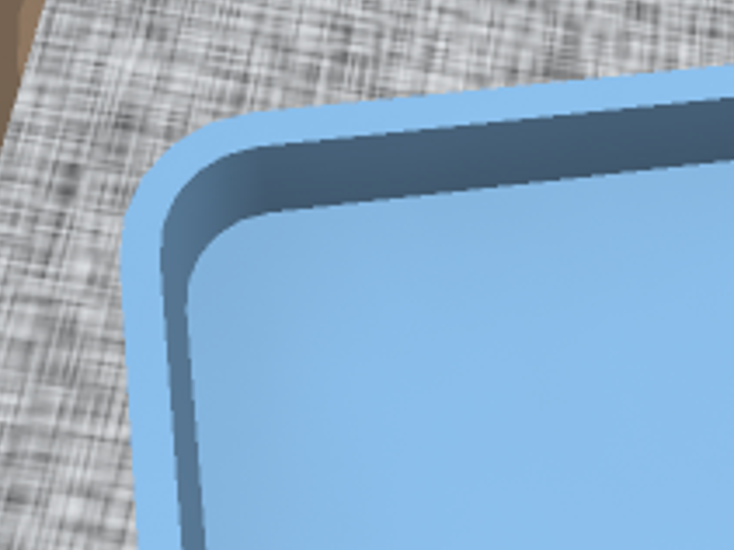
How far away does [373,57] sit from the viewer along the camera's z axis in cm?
25.5

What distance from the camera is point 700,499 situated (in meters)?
0.228

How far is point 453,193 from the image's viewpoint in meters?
0.244

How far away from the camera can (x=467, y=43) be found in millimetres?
257

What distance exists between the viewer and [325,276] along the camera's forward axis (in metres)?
0.238
